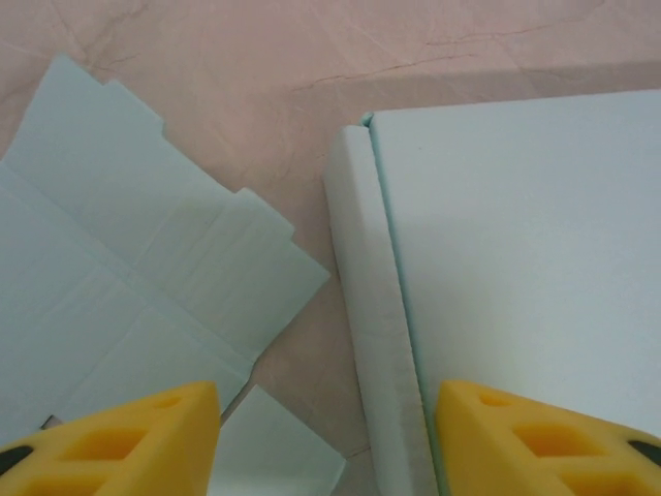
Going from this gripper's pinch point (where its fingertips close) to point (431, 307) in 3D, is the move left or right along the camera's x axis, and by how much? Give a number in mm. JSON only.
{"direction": "right", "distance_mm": 23}

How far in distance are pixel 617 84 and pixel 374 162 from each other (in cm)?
13.9

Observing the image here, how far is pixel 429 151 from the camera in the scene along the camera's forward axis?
99mm

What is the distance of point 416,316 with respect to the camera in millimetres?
91

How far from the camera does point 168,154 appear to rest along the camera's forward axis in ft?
0.36

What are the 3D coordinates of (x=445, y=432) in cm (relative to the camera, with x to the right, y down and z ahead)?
(2.6, 3.9, 8.6)

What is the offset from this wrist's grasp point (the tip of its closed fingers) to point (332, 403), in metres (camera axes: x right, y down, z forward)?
(0.002, 0.014, 0.036)

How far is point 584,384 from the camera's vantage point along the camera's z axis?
95mm

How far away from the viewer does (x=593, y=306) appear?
0.321 feet

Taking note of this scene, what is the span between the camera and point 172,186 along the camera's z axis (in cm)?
11.6

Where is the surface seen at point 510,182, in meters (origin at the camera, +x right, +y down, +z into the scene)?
(0.046, -0.017, 0.101)

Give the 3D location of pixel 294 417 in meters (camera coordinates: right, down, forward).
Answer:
(-0.009, 0.050, 0.120)

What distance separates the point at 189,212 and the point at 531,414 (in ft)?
0.33

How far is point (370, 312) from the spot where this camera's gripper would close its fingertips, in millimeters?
23

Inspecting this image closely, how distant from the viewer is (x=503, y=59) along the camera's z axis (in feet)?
0.52

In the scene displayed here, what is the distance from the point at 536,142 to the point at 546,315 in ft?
0.15

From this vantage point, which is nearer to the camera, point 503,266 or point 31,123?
point 503,266

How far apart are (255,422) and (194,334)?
32 millimetres

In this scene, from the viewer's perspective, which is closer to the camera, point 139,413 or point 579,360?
point 139,413

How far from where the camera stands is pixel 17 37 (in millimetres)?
126

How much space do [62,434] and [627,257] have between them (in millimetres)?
128

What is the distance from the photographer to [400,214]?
0.09 metres

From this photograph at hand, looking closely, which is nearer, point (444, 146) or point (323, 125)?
point (444, 146)

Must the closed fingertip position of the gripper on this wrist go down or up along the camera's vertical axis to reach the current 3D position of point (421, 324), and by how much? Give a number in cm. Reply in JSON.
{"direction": "up", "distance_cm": 1.8}

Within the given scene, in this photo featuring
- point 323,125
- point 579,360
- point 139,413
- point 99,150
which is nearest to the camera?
point 139,413

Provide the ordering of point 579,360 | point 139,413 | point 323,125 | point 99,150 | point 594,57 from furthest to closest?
point 594,57
point 323,125
point 99,150
point 579,360
point 139,413

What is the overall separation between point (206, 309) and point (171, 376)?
2.2 cm
